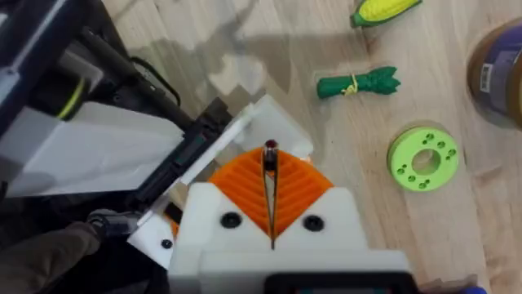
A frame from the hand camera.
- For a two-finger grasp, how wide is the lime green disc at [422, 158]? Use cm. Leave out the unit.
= 8.9
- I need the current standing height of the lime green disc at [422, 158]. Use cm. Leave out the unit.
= 2.1
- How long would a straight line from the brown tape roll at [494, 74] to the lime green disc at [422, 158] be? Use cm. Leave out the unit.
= 13.4
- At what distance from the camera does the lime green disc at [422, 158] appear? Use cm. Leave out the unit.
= 41.1
